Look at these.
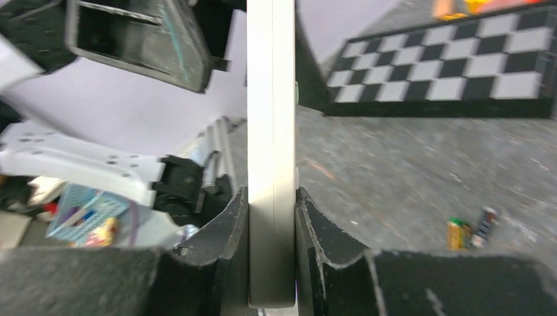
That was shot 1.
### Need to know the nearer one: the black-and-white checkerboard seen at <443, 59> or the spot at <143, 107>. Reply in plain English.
The black-and-white checkerboard seen at <443, 59>, I think.

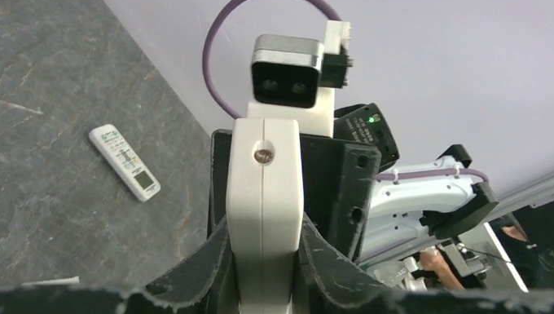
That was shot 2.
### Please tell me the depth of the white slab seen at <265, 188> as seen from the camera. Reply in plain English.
Somewhere near 3.8 inches.

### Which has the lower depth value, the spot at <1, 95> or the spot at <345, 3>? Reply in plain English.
Should be the spot at <1, 95>.

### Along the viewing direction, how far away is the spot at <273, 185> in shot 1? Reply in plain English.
Depth: 4.7 inches.

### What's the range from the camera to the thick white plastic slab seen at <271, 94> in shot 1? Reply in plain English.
Somewhere near 4.7 inches.

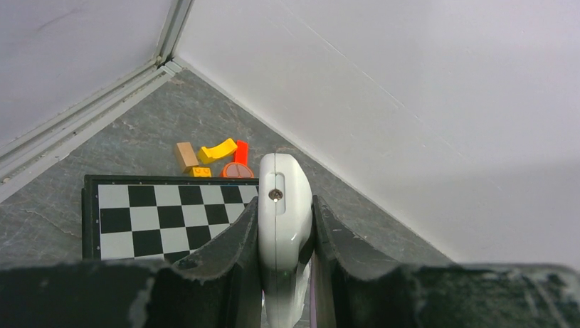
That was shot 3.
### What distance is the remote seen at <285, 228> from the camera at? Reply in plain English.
Maybe 4.2 inches.

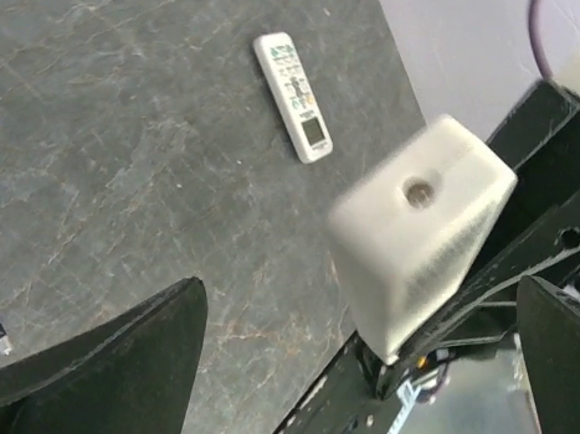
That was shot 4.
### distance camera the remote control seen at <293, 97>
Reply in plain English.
It's 21.3 inches away.

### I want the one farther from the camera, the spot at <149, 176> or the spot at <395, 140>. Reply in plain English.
The spot at <395, 140> is more distant.

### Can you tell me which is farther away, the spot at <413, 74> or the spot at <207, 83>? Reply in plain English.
The spot at <413, 74> is the more distant one.

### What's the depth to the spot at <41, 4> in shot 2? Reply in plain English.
About 23.5 inches from the camera.

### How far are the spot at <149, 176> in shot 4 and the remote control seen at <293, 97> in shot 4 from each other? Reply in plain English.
It comes to 7.1 inches.

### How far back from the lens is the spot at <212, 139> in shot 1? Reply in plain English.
28.8 inches from the camera.

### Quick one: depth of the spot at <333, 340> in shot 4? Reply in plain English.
21.6 inches.

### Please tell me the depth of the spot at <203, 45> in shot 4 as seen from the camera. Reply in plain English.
It's roughly 19.4 inches from the lens.

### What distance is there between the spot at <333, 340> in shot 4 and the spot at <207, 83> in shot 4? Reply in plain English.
Looks like 10.9 inches.

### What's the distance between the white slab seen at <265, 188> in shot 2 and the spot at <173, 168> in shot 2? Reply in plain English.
About 23.4 inches.

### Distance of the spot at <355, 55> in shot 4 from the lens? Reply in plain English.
Somewhere near 26.9 inches.

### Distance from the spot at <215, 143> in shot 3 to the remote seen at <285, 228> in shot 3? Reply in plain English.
Estimated: 21.2 inches.

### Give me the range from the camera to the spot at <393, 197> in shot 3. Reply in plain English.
It's roughly 32.2 inches from the lens.

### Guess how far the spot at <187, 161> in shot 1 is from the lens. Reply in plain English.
I'd say 18.6 inches.

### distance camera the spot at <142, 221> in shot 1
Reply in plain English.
Estimated at 27.6 inches.

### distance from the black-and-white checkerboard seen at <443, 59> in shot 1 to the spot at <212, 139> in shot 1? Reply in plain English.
~19.9 inches

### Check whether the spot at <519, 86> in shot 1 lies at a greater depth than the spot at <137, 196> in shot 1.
nope

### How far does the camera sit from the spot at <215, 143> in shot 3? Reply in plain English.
24.4 inches from the camera.

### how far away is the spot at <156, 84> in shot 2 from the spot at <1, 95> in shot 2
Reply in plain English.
13.3 inches

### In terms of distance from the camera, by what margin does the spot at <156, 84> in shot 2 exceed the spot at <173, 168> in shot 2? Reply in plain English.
Close to 4.1 inches.

